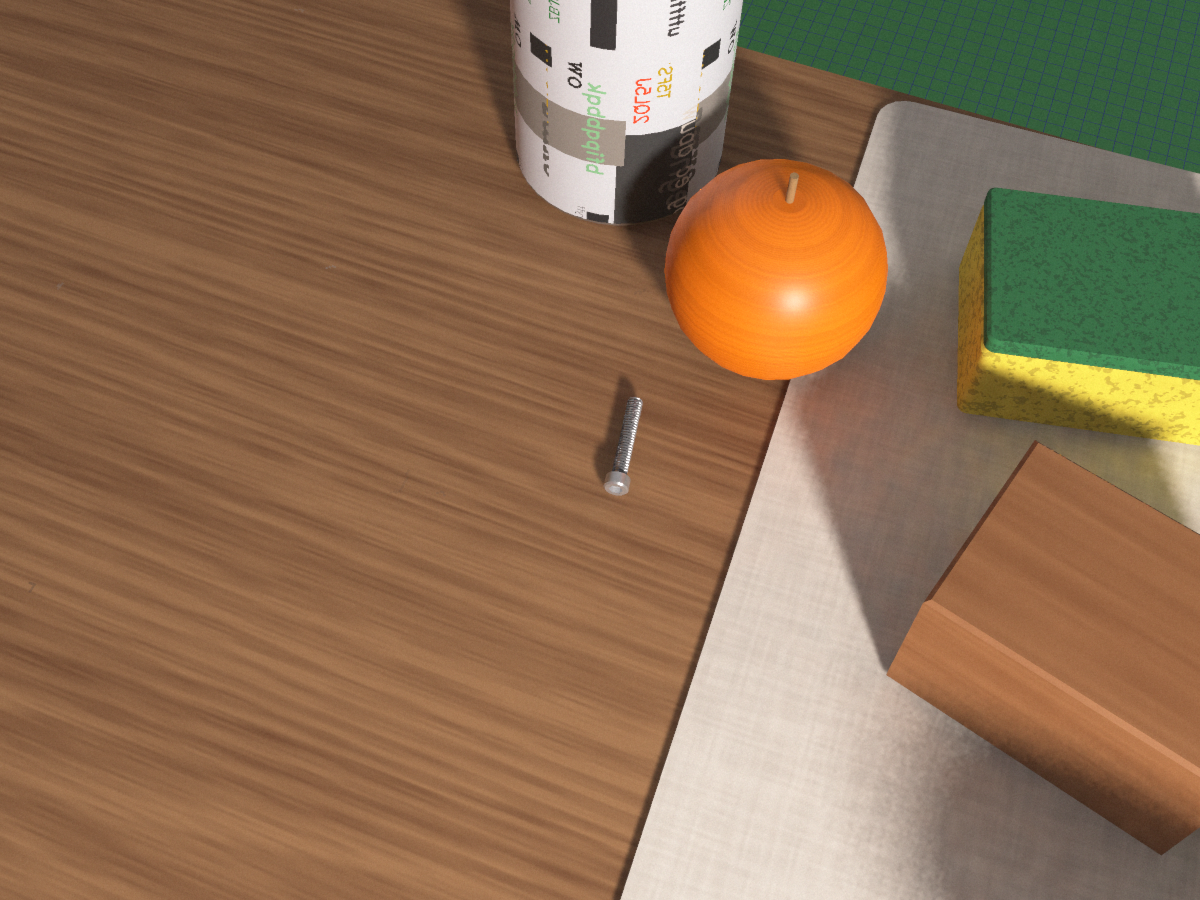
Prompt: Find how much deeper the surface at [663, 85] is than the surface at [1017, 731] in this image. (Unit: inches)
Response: 2.3in

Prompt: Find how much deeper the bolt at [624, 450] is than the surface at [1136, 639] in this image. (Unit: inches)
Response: 3.2in

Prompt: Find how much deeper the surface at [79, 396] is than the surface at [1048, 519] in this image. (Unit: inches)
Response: 3.0in

